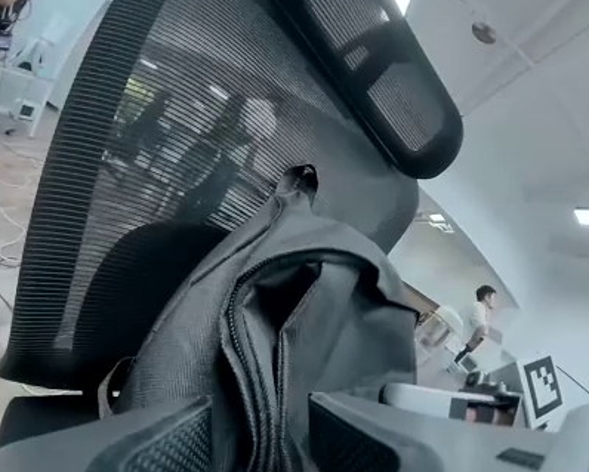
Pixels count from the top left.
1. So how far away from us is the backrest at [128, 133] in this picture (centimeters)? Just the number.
14.2
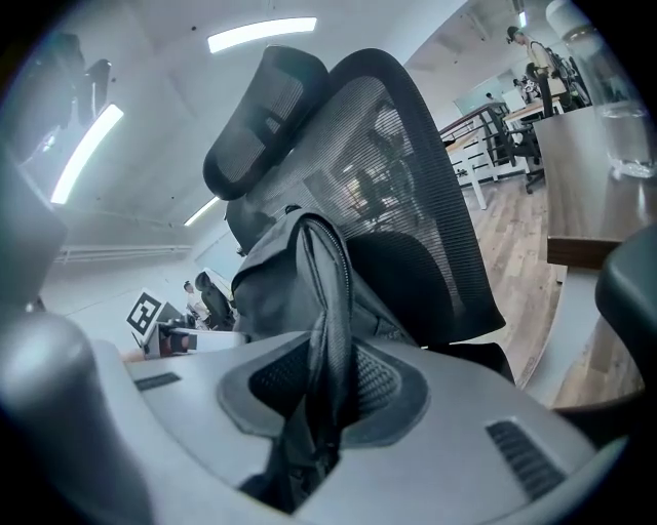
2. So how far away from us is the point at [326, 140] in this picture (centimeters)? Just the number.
21.9
